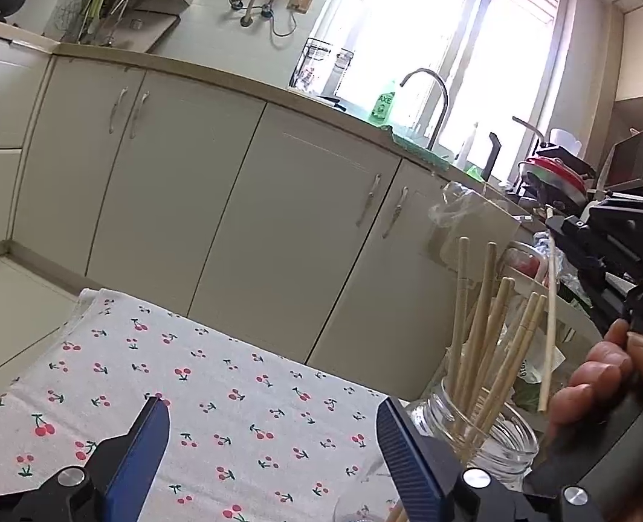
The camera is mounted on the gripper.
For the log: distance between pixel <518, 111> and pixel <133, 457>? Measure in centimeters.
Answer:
roughly 191.9 centimeters
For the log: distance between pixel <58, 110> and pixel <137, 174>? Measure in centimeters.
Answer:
roughly 38.7 centimeters
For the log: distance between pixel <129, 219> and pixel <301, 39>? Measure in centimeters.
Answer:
roughly 102.6 centimeters
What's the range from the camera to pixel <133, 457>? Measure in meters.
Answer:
roughly 0.072 meters
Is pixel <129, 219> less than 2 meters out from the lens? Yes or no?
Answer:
yes
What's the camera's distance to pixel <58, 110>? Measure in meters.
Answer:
roughly 0.896 meters
